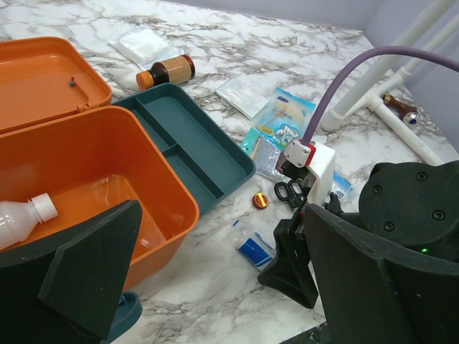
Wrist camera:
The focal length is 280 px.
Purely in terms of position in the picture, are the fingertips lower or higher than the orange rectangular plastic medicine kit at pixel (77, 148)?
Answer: The fingertips are lower in the picture.
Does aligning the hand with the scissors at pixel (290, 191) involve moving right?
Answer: yep
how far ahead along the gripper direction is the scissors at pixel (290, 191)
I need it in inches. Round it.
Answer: Roughly 8 in.
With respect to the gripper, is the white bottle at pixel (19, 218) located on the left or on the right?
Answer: Pretty sure it's left.
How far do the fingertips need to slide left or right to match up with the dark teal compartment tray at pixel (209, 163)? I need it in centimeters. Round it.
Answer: That's 3 cm left.
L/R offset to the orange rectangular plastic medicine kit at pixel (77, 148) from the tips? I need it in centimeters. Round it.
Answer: 16 cm left, roughly.
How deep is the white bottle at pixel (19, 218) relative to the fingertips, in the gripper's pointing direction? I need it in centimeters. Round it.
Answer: Estimated 7 cm.
